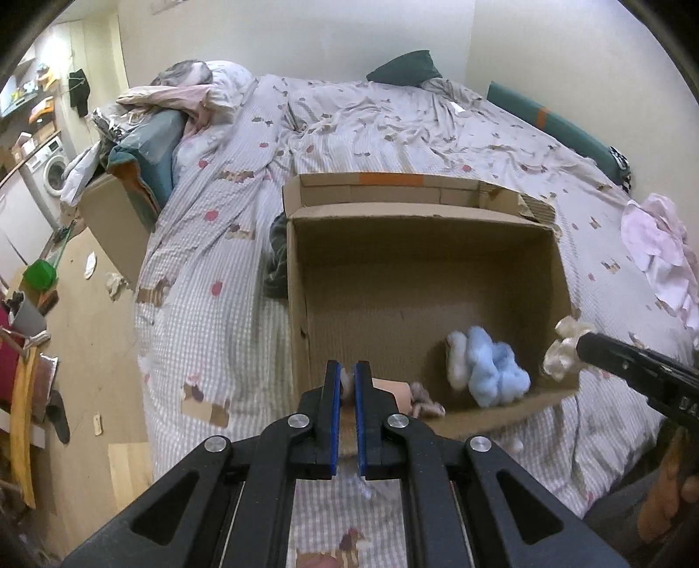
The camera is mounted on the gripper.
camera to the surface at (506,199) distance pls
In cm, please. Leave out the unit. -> 31.1
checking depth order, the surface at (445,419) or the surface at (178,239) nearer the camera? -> surface at (445,419)
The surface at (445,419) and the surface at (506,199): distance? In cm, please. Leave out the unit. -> 29.8
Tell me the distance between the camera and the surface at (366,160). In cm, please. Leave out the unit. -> 55.9
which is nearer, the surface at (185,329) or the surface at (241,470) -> surface at (241,470)
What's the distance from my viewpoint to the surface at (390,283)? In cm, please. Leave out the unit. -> 30.8
